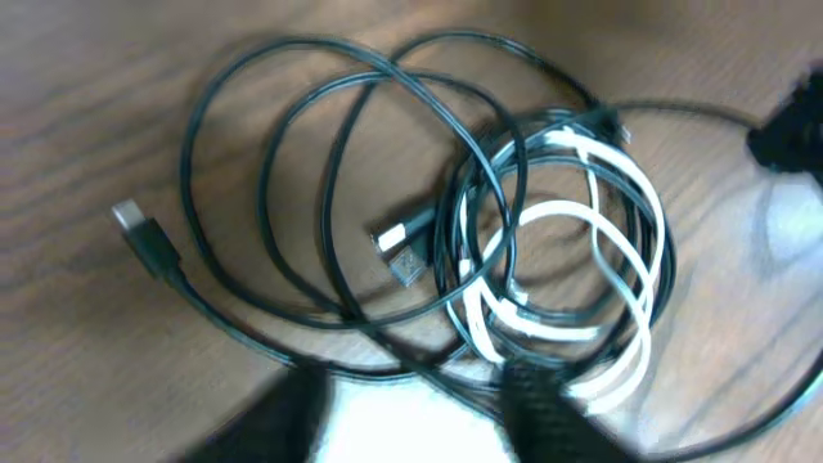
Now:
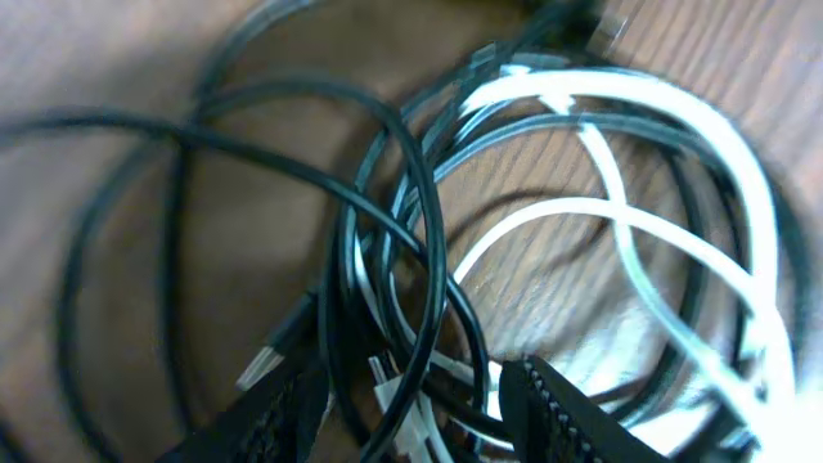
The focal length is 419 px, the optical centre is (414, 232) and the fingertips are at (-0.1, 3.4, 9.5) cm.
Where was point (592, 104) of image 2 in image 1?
[598, 161]
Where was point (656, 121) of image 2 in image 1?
[628, 184]
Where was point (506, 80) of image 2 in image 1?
[563, 132]
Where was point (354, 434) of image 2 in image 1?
[437, 287]
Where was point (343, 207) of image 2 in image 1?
[467, 166]
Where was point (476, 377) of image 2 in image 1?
[504, 276]
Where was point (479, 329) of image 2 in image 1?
[513, 258]
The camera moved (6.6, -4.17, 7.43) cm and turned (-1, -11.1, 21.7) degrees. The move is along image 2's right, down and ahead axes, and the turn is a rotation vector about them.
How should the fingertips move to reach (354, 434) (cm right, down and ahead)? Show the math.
Match in image 1: (437, 287)
Lens distortion: small
Without the rotation = (437, 287) rotated by (1, 11.1, -21.7) degrees = (537, 253)
Disparity in x = 537 - 354 = 183 px
Pixels from centre = 537 - 414 = 123 px
Depth = (focal length * move right - pixels from centre * move ahead) / disparity = (419 * 6.6 - 123 * 7.43) / 183 = (2765.4 - 913.89) / 183 = 1851.51 / 183 = 10.1 cm
Right of the camera = (x - centre x) * depth / focal length = (354 - 414) * 10.1 / 419 = -1.4 cm
Down from the camera = (y - centre y) * depth / focal length = (434 - 232) * 10.1 / 419 = 4.9 cm
Offset = (right, down, depth) - fingertips = (-1.4, 4.9, 10.1) - (-0.1, 3.4, 9.5) = (-1.3, 1.5, 0.6) cm
Between the fingers? maybe
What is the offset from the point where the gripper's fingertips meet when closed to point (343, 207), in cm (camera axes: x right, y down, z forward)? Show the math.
Match in image 1: (467, 166)
Lens distortion: small
Without the rotation = (467, 166) rotated by (1, 11.1, -21.7) degrees = (519, 125)
Disparity in x = 519 - 343 = 176 px
Pixels from centre = 519 - 414 = 105 px
Depth = (focal length * move right - pixels from centre * move ahead) / disparity = (419 * 6.6 - 105 * 7.43) / 176 = (2765.4 - 780.15) / 176 = 1985.25 / 176 = 11.3 cm
Right of the camera = (x - centre x) * depth / focal length = (343 - 414) * 11.3 / 419 = -1.9 cm
Down from the camera = (y - centre y) * depth / focal length = (207 - 232) * 11.3 / 419 = -0.7 cm
Offset = (right, down, depth) - fingertips = (-1.9, -0.7, 11.3) - (-0.1, 3.4, 9.5) = (-1.8, -4.1, 1.8) cm
Between the fingers? no
